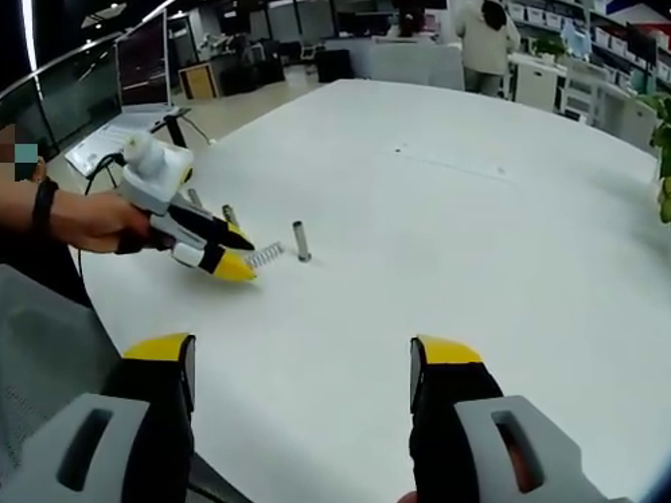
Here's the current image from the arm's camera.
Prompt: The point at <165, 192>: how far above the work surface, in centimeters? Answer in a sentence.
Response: Measured up from the work surface, the point at <165, 192> is at 14.4cm.

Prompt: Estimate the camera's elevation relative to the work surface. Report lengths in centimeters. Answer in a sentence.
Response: The lens's height over the work surface is 26.3cm.

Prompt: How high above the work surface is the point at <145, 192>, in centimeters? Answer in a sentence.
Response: Relative to the work surface, the height of the point at <145, 192> is 15.2cm.

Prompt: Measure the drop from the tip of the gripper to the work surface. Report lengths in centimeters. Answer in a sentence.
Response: The fingertips are 13.8cm off the work surface.

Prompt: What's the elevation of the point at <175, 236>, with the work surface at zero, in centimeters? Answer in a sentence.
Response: Relative to the work surface, the height of the point at <175, 236> is 10.0cm.

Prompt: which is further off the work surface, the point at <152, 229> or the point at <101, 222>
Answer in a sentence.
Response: The one that's higher is the point at <101, 222>.

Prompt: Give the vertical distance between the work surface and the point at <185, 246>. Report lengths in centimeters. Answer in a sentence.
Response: Measured up from the work surface, the point at <185, 246> is at 8.7cm.

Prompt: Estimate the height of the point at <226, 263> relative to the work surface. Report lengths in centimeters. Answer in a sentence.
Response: Relative to the work surface, the height of the point at <226, 263> is 5.6cm.

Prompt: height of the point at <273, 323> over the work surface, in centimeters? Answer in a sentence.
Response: The point at <273, 323> is 0.0cm above the work surface.

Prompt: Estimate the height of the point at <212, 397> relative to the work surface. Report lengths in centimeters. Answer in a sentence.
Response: The point at <212, 397> is 0.0cm above the work surface.

